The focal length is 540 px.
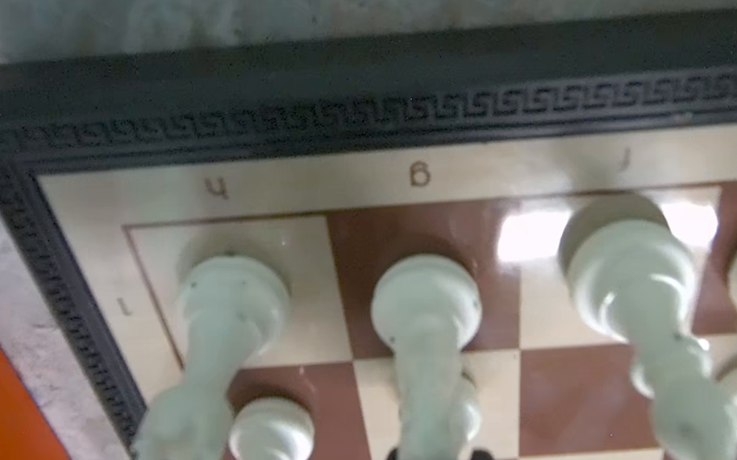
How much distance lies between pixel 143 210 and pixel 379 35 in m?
0.045

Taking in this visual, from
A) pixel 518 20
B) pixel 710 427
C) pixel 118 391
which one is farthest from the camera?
pixel 118 391

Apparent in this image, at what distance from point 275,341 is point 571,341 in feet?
0.172

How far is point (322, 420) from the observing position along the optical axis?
11.6 centimetres

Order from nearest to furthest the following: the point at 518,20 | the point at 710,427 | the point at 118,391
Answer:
the point at 710,427, the point at 518,20, the point at 118,391

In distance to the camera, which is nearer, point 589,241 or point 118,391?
point 589,241

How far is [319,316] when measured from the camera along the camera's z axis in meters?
0.100

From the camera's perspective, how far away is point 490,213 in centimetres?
8.5

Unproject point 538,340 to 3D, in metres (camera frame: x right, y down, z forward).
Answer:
(0.031, 0.019, 0.099)

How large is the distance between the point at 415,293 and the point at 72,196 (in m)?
0.054

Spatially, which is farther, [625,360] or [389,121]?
[625,360]

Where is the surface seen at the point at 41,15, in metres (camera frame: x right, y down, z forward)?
(-0.051, -0.032, 0.090)

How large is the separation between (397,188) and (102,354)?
6.4 centimetres

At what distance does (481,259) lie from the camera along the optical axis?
90mm

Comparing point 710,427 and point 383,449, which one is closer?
point 710,427

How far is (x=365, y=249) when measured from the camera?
9.1 centimetres

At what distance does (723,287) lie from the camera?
0.293 feet

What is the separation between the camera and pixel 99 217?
0.092m

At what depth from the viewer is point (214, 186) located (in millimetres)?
86

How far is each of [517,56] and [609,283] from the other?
0.035 meters

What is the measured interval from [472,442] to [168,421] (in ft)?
0.214

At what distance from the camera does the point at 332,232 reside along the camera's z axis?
90 mm

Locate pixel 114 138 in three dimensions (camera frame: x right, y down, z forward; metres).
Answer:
(-0.036, -0.013, 0.083)
